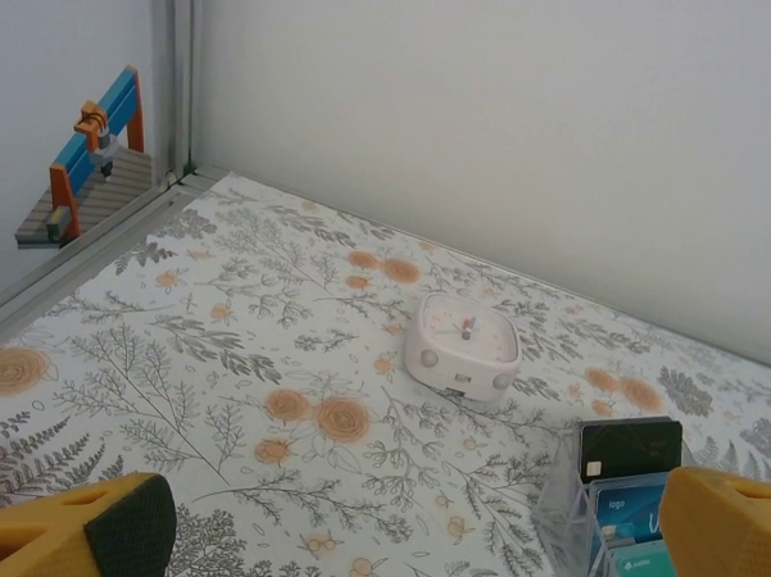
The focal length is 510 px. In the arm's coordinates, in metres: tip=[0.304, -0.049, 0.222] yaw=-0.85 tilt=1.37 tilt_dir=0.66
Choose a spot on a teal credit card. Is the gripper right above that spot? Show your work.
Teal credit card: at (643, 569)
Spot straight below the gripper: below the picture
Error right in the picture: about 0.189 m
Error up in the picture: about 0.088 m
Picture right, in the arm's axes = (cos(yaw), sin(yaw)) = (cos(-0.85), sin(-0.85)) = (0.660, -0.751)
Picture up, in the arm's axes = (-sin(yaw), cos(yaw)) = (0.751, 0.660)
Move = error right * picture right + error up * picture up = 0.189 * (0.660, -0.751) + 0.088 * (0.751, 0.660) = (0.191, -0.084) m
Target = tip + move = (0.304, -0.049) + (0.191, -0.084) = (0.495, -0.133) m
Distance to move = sqrt(0.191^2 + (-0.084)^2) = 0.209 m
Lined up (within 0.02 m)? 0.209 >= 0.02, so no
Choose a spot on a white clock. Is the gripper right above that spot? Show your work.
White clock: at (463, 346)
Spot straight below the gripper: below the picture
Error right in the picture: about 0.091 m
Error up in the picture: about 0.250 m
Picture right, in the arm's axes = (cos(yaw), sin(yaw)) = (cos(-0.85), sin(-0.85)) = (0.660, -0.751)
Picture up, in the arm's axes = (-sin(yaw), cos(yaw)) = (0.751, 0.660)
Move = error right * picture right + error up * picture up = 0.091 * (0.660, -0.751) + 0.250 * (0.751, 0.660) = (0.248, 0.097) m
Target = tip + move = (0.304, -0.049) + (0.248, 0.097) = (0.552, 0.048) m
Distance to move = sqrt(0.248^2 + 0.097^2) = 0.266 m
Lined up (within 0.02 m)? 0.266 >= 0.02, so no
